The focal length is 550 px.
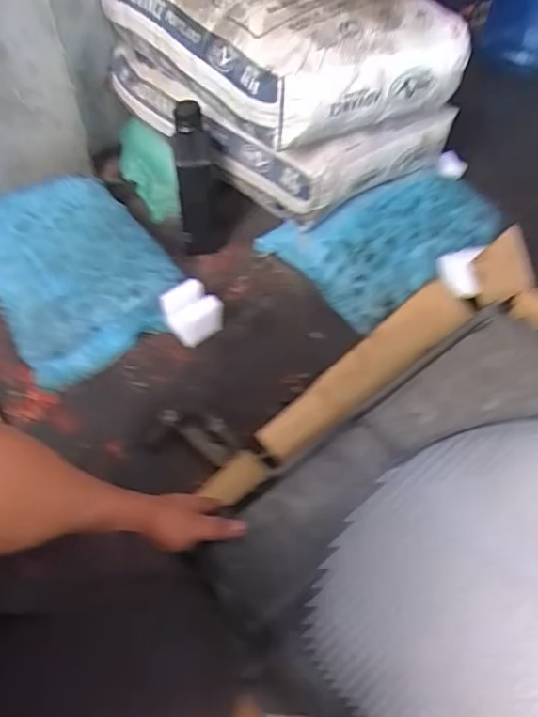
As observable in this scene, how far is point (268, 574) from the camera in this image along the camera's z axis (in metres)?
0.56

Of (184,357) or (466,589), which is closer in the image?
(466,589)

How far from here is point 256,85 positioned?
2.364ft

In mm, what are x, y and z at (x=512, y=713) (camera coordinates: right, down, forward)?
(224, 329, 514)

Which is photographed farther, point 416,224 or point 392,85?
point 416,224

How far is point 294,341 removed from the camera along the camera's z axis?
2.798ft

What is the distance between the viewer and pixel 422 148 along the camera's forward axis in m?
0.94

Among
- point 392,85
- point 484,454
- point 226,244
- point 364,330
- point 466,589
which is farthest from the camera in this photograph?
point 226,244

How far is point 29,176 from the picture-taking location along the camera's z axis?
0.97 m

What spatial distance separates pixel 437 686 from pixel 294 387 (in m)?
0.40

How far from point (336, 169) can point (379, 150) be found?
0.10 meters

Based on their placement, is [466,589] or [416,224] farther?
[416,224]

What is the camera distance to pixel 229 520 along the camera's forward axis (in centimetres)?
57.2

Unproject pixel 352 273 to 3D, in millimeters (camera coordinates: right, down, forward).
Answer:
(129, -132, 858)

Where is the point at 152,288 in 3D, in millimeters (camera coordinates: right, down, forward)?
(-182, -110, 849)

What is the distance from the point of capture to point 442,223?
2.980ft

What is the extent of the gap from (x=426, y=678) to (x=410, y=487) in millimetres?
189

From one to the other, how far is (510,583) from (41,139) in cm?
98.6

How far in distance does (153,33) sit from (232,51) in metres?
0.22

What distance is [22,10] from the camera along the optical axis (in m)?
0.79

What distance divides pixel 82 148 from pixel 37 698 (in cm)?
90.7

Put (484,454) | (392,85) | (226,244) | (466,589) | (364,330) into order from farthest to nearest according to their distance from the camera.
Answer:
(226,244)
(364,330)
(392,85)
(484,454)
(466,589)

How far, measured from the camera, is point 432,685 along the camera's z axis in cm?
52.8
